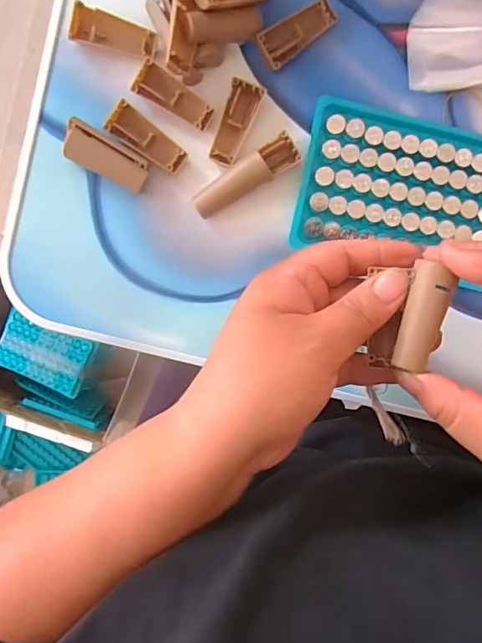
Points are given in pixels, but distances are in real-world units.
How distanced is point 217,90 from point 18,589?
28.4cm

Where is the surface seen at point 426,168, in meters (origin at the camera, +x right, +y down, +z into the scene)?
(0.114, -0.094, 0.295)

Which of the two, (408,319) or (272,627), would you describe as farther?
(408,319)

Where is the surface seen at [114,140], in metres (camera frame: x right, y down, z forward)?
(-0.075, -0.107, 0.285)

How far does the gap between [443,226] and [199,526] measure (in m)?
0.224

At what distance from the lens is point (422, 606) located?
187mm

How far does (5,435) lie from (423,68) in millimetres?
815

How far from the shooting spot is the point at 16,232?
294mm

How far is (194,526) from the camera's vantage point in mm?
210

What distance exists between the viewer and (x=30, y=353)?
678mm

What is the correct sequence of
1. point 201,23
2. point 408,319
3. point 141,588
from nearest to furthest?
point 141,588
point 408,319
point 201,23

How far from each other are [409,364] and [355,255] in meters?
0.058

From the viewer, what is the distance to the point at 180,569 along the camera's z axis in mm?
195

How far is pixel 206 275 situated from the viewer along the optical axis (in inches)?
11.82

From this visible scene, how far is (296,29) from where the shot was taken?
0.948 feet

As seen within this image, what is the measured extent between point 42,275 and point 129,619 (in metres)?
0.202

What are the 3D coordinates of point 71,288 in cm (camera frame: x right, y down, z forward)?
(-10.6, -2.0, 30.1)

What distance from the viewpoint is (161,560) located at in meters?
0.203

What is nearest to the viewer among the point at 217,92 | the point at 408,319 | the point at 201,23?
the point at 408,319

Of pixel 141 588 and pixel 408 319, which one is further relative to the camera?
pixel 408 319

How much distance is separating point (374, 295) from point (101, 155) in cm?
18.0

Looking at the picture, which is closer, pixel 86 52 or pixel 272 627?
pixel 272 627

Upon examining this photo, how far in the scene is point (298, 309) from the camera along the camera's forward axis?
8.50 inches
